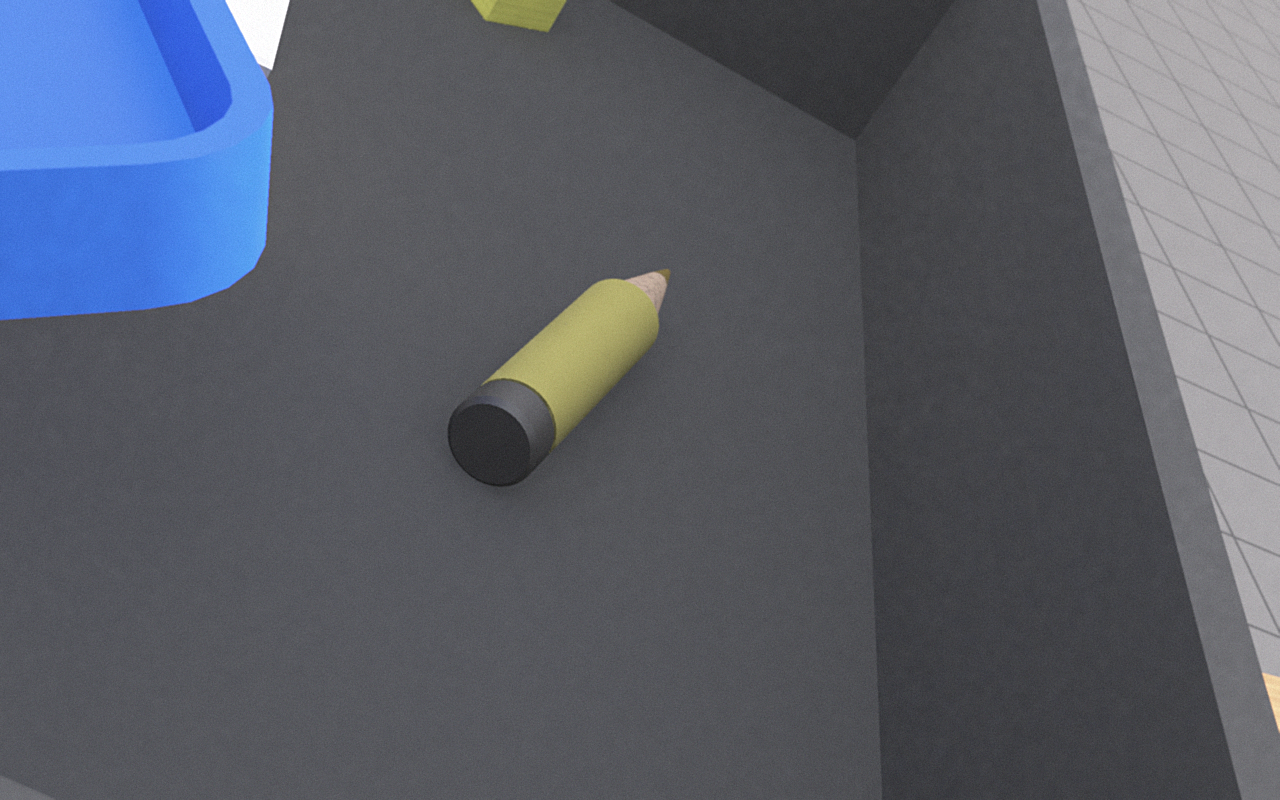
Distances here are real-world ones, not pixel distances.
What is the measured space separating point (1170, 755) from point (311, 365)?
0.498 ft

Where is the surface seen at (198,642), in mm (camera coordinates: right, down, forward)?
(-59, 33, 265)

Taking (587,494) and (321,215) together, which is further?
(321,215)

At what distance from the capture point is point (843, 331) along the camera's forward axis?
1.431 feet

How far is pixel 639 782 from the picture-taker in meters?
0.290

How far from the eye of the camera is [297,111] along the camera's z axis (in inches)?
15.13

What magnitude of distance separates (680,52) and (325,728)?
11.08 inches

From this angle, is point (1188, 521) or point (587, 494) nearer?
point (1188, 521)

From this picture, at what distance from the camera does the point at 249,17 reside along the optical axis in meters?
0.324

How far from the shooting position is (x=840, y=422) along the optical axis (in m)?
0.404

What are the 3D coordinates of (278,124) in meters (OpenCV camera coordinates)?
(-0.069, -0.053, 0.377)

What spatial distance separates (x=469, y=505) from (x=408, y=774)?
0.062 meters

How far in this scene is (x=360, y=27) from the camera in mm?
425

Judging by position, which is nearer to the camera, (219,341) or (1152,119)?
(219,341)

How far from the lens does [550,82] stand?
1.489 feet

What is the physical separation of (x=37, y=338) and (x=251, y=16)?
0.067m

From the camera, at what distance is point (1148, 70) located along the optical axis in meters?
0.741
